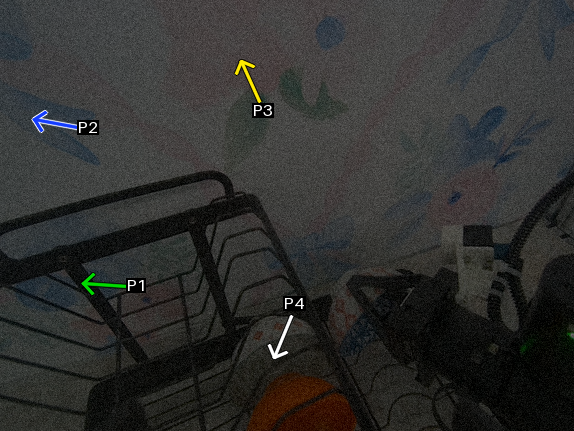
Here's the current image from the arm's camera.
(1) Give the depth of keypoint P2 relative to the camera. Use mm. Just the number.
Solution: 290
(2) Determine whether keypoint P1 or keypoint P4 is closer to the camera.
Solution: keypoint P1
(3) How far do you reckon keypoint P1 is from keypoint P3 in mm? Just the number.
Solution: 230
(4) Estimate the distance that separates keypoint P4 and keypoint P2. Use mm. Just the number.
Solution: 294
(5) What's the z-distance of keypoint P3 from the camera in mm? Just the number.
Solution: 313
